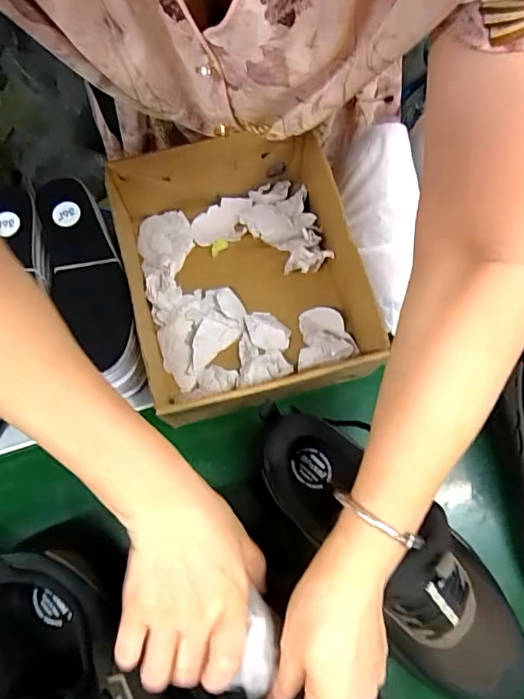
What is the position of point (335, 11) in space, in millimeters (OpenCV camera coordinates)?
(37, -168, 238)

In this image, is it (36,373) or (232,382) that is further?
(232,382)

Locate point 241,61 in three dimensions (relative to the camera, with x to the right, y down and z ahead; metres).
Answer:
(-0.012, -0.165, 0.275)

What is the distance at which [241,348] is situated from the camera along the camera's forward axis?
19.93 inches

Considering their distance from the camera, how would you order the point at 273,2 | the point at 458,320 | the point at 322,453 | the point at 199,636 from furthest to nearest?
the point at 322,453 → the point at 199,636 → the point at 458,320 → the point at 273,2

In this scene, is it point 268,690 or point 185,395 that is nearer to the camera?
point 268,690

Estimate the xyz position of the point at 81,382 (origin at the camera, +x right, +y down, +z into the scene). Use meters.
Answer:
(-0.114, 0.021, 0.304)

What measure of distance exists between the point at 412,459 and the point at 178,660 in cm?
19.7

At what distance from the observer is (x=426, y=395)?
0.280 meters

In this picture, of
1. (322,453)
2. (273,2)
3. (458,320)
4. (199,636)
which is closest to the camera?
(273,2)

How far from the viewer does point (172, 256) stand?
21.19 inches

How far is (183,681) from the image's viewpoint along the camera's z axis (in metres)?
0.305

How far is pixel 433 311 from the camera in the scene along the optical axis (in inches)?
11.28

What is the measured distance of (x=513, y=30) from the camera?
0.199 meters

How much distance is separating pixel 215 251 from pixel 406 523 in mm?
368

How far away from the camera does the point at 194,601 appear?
1.000ft

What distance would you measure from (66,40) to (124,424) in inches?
8.59

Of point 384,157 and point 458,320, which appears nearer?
point 458,320

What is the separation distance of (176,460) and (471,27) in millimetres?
286

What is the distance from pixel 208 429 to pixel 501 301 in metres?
0.368

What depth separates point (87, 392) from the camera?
303 millimetres

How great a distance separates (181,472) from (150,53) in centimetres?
26.3

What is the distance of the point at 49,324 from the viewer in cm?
30.5
